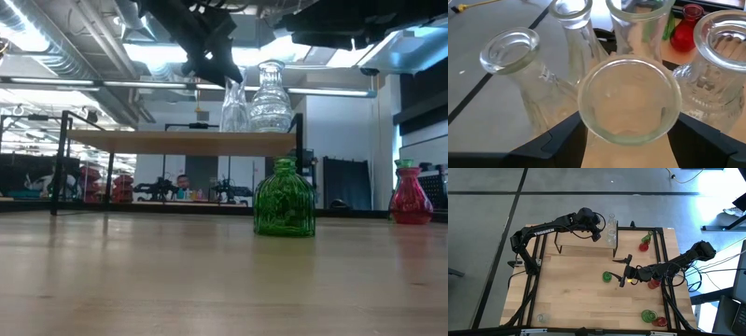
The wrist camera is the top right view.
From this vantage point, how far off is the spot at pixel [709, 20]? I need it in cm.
11.1
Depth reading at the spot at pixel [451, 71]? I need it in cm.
166.4
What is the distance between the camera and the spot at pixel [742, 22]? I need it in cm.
10.6
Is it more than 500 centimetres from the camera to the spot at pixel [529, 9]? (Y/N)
N
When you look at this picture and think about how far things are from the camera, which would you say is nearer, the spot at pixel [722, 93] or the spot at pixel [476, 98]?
spot at pixel [722, 93]
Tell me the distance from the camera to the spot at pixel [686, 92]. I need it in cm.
14.3
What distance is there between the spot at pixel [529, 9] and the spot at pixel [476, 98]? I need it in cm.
106.1
